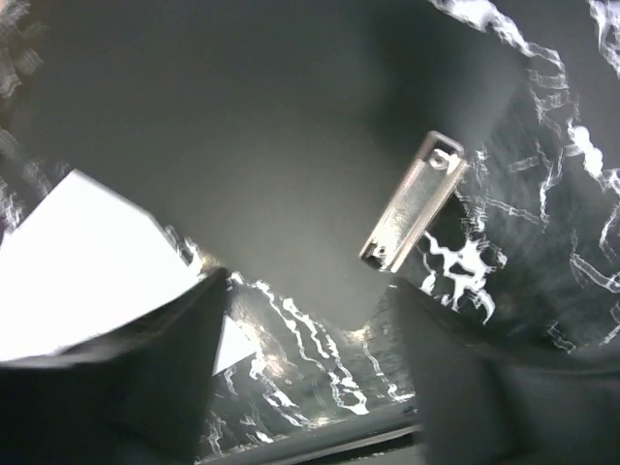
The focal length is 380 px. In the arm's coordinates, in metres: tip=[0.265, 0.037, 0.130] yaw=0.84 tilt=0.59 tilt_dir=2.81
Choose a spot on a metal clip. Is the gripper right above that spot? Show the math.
Metal clip: at (413, 200)
Spot straight below the gripper: (356, 208)
Error right in the picture: about 0.037 m
Error up in the picture: about 0.008 m
Picture right, in the arm's axes = (cos(yaw), sin(yaw)) = (cos(0.84), sin(0.84)) = (0.667, 0.745)
Picture up, in the arm's axes = (-sin(yaw), cos(yaw)) = (-0.745, 0.667)
Move = error right * picture right + error up * picture up = 0.037 * (0.667, 0.745) + 0.008 * (-0.745, 0.667) = (0.019, 0.033) m
Goal = tip + move = (0.265, 0.037) + (0.019, 0.033) = (0.284, 0.070) m
Length of the move = sqrt(0.019^2 + 0.033^2) = 0.038 m
Lined up (within 0.02 m)? 0.038 >= 0.02, so no
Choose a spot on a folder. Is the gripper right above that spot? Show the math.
Folder: at (242, 145)
Spot straight below the gripper: (356, 208)
Error right in the picture: about -0.081 m
Error up in the picture: about 0.041 m
Picture right, in the arm's axes = (cos(yaw), sin(yaw)) = (cos(0.84), sin(0.84)) = (0.667, 0.745)
Picture up, in the arm's axes = (-sin(yaw), cos(yaw)) = (-0.745, 0.667)
Move = error right * picture right + error up * picture up = -0.081 * (0.667, 0.745) + 0.041 * (-0.745, 0.667) = (-0.085, -0.033) m
Goal = tip + move = (0.265, 0.037) + (-0.085, -0.033) = (0.180, 0.004) m
Length of the move = sqrt((-0.085)^2 + (-0.033)^2) = 0.091 m
Lined up (within 0.02 m)? 0.091 >= 0.02, so no
